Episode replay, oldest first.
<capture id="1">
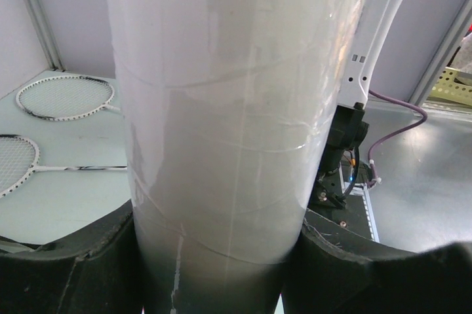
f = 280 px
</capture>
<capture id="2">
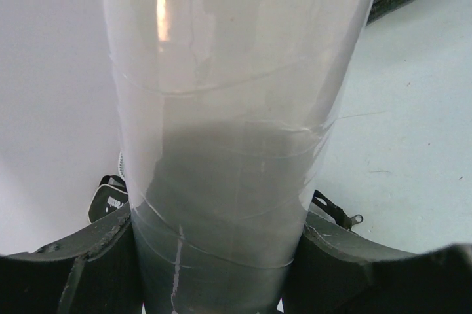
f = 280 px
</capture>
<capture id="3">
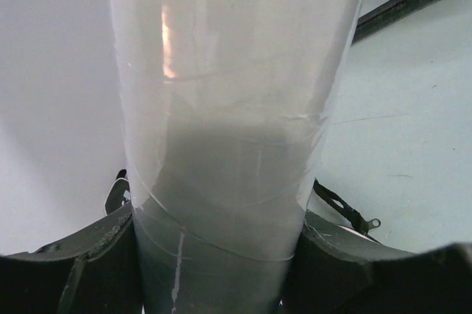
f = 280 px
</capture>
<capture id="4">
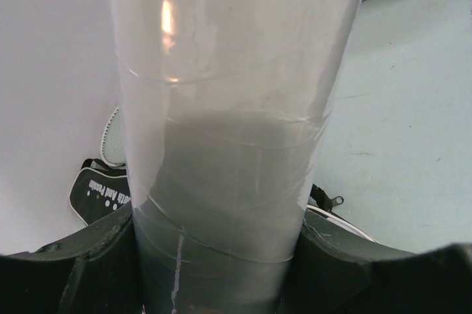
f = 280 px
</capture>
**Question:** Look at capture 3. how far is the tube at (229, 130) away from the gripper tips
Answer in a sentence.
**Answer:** From the end effector fingertips to the tube at (229, 130) it is 9.4 centimeters.

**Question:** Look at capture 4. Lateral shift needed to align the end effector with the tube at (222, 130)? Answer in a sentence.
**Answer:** The left-right offset of the tube at (222, 130) with respect to the end effector is 0.3 centimeters to the right.

